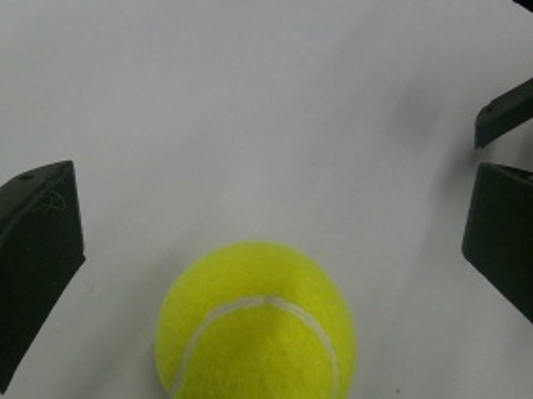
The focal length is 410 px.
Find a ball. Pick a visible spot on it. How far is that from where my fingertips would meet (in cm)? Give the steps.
Where the fingertips would meet: at (266, 195), depth ≈ 11.2 cm
Ball: at (256, 322), depth ≈ 11.3 cm
Ahead = object depth - fingertip depth = 11.3 - 11.2 = 0.1 cm
Right of the fingertips ≈ -0.3 cm
Down from the fingertips ≈ 3.5 cm
Straight-line distance = √(ahead² + right² + down²) = √(0.1² + (-0.3)² + 3.5²) = 3.5 cm
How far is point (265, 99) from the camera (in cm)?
23.6
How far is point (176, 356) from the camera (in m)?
0.120
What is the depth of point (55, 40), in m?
0.217
